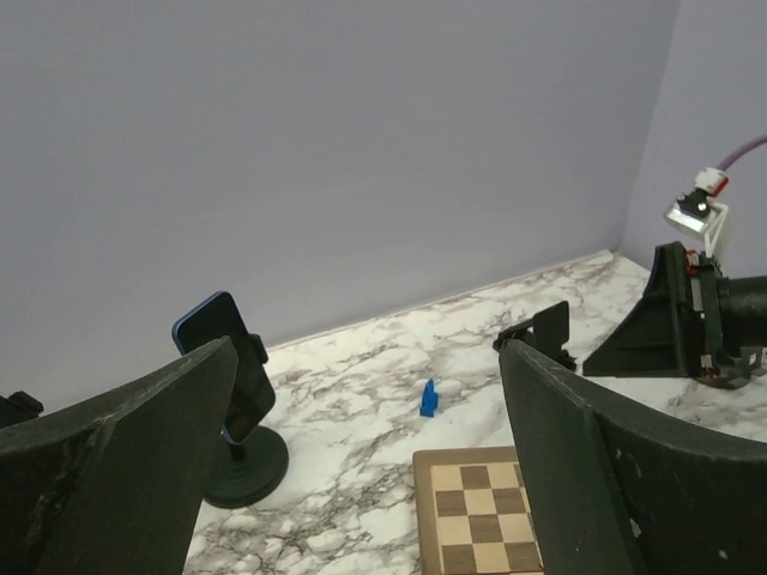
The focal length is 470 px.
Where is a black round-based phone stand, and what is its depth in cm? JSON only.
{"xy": [248, 470], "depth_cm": 55.3}
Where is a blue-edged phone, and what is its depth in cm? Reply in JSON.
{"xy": [217, 318], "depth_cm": 43.9}
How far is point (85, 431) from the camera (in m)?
0.078
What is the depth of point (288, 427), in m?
0.628
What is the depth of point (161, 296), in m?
0.661
